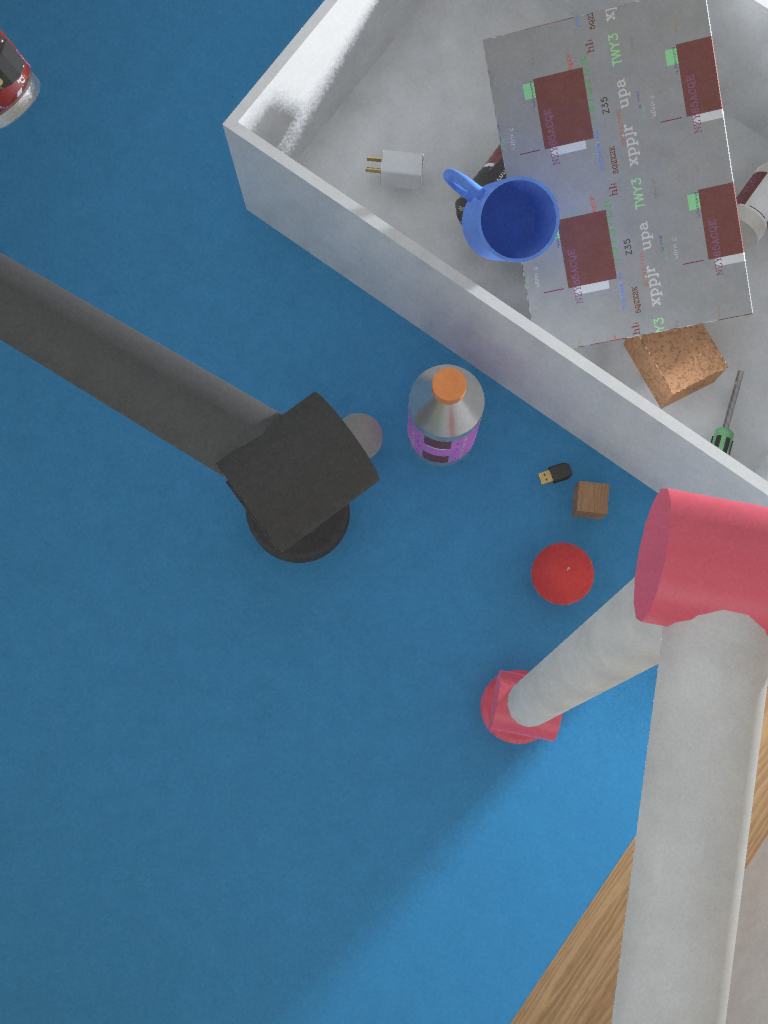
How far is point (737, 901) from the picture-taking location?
402mm

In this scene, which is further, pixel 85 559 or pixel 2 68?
pixel 85 559

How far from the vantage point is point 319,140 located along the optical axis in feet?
3.898

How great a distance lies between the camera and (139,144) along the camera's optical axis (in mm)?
1192

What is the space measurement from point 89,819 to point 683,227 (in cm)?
78.7

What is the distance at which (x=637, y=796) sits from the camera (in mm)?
1059

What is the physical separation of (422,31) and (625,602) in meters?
0.909

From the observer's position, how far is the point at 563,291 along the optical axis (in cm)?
104.2

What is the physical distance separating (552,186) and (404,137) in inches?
9.11

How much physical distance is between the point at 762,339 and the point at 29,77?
77.5 centimetres

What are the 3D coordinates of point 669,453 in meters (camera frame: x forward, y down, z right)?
(1.003, -0.053, 0.258)

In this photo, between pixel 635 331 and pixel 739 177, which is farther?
pixel 739 177

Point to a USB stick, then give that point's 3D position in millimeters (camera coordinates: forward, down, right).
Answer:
(556,474), at (1110, -38, 173)

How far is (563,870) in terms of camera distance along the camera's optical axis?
1047 mm

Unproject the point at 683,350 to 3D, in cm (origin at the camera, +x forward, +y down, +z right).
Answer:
(108.7, -15.8, 29.4)

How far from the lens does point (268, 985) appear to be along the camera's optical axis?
1.030 meters

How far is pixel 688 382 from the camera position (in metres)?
1.080

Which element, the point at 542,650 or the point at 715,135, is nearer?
the point at 715,135
